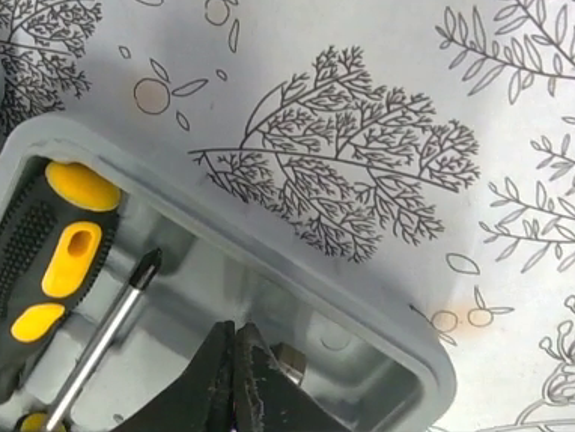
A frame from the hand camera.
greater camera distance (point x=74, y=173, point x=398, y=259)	Point x=398, y=259.
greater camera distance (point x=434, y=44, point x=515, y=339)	Point x=515, y=339.
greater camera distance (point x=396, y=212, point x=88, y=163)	Point x=396, y=212.
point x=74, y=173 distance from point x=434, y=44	8.3 cm.
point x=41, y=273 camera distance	13.4 cm.
